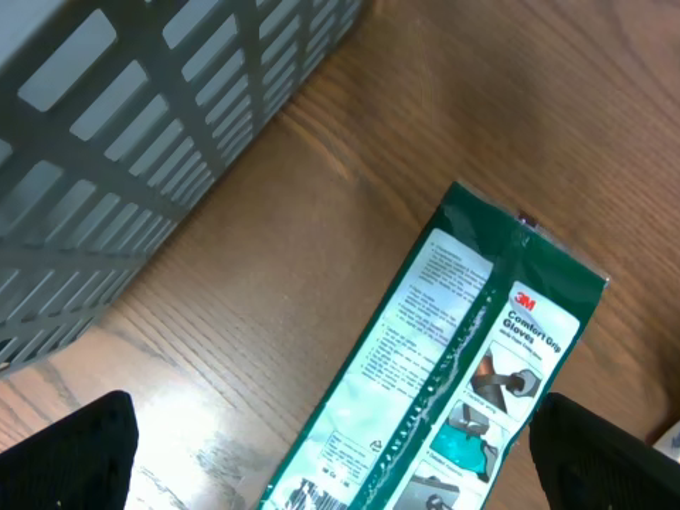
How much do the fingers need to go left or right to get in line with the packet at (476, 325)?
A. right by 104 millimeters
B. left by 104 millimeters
A
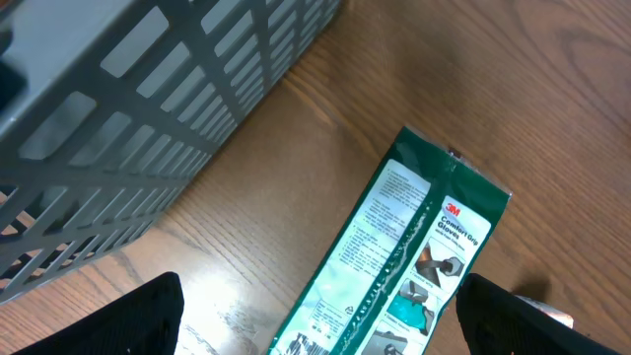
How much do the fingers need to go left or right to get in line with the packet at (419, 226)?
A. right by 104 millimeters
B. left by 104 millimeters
A
